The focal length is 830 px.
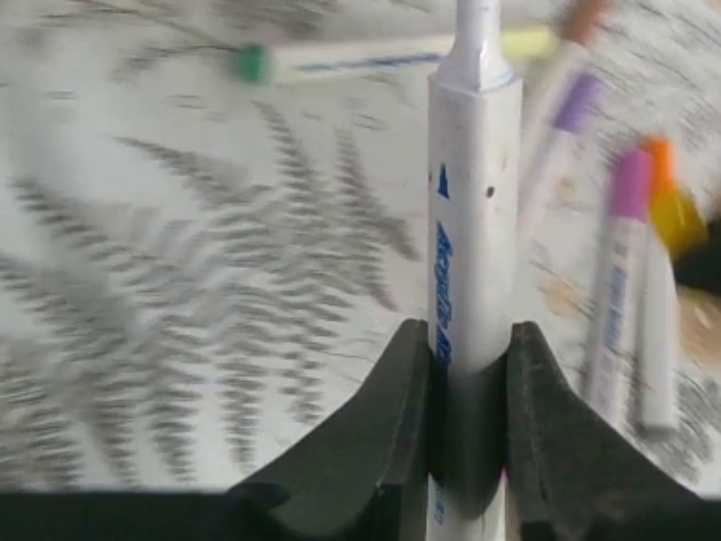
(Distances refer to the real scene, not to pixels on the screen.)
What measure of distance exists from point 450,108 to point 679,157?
26.8 cm

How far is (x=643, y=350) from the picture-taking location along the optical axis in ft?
1.022

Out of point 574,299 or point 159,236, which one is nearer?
point 159,236

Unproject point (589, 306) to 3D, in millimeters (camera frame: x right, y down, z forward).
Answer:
(88, 14, 307)

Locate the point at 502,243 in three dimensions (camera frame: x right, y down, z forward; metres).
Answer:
(0.020, -0.004, 0.114)

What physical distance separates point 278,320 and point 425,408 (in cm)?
15.7

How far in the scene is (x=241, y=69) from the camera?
0.260m

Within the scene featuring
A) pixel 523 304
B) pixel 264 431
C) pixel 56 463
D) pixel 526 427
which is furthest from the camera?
pixel 523 304

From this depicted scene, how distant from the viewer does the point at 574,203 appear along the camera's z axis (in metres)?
0.311

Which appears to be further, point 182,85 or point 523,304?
point 523,304

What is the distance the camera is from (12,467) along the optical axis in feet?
0.727

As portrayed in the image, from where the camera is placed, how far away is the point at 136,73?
0.247 m

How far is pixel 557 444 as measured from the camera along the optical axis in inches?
3.43

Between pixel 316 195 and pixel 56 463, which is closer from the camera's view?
pixel 56 463

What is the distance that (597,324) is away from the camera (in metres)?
0.305

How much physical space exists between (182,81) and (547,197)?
0.446 ft

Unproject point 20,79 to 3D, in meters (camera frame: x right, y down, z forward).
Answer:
(-0.090, -0.052, 0.234)

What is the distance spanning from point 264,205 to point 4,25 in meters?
0.084

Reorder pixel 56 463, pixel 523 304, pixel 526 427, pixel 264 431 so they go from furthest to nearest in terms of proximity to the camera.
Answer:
pixel 523 304
pixel 264 431
pixel 56 463
pixel 526 427

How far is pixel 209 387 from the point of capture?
24.5 cm

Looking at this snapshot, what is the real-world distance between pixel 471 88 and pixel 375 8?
196 mm

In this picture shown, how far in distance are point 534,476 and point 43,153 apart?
192mm

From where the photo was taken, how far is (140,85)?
24.7cm
